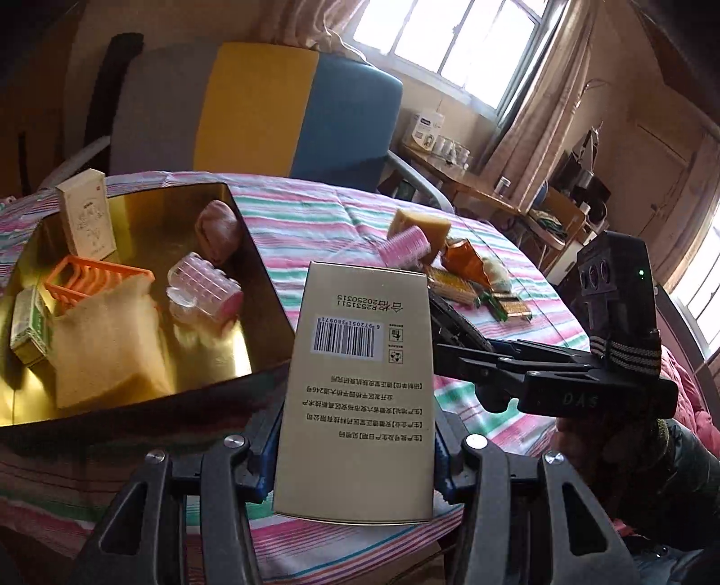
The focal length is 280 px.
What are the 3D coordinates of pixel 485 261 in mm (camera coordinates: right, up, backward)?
(225, 92, -433)

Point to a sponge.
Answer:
[108, 333]

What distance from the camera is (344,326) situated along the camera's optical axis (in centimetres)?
9.8

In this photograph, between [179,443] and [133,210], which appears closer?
[179,443]

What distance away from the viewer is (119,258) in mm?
224

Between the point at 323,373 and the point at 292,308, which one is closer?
the point at 323,373

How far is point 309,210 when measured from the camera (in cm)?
41.6

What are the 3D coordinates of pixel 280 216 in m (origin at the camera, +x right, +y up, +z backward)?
(-0.109, 0.144, -0.380)

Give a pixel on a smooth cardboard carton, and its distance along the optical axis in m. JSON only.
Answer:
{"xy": [360, 387], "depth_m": 0.088}

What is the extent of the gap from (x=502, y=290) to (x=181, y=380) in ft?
1.500

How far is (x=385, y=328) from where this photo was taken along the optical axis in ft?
0.322

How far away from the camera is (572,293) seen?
1.933 meters

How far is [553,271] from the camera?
182.2cm

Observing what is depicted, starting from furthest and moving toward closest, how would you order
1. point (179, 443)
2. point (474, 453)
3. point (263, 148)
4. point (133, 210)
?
point (263, 148), point (133, 210), point (179, 443), point (474, 453)

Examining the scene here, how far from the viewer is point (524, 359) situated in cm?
19.9

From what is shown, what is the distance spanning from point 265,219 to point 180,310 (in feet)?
0.714

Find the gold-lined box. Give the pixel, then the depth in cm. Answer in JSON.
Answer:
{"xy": [252, 252], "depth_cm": 22.6}

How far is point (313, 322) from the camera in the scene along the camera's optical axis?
9.8 centimetres

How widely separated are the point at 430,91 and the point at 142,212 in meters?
1.468
